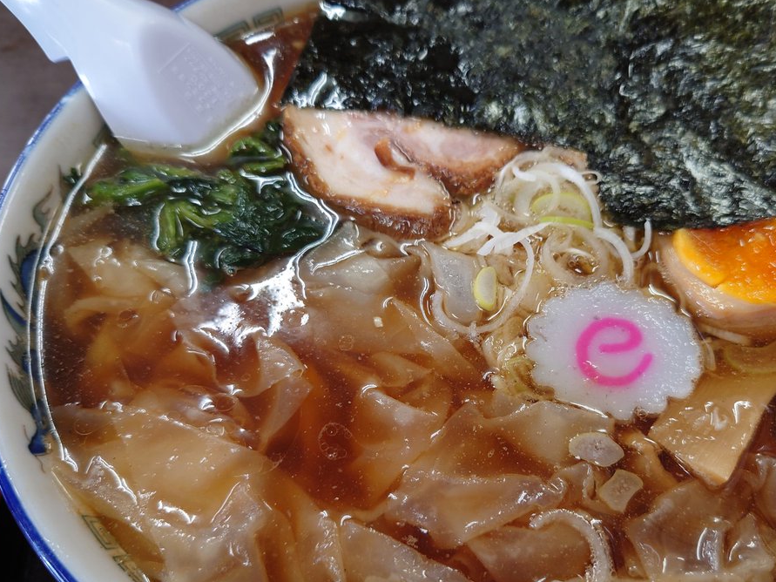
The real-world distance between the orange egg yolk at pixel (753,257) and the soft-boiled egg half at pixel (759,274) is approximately 5 millimeters.
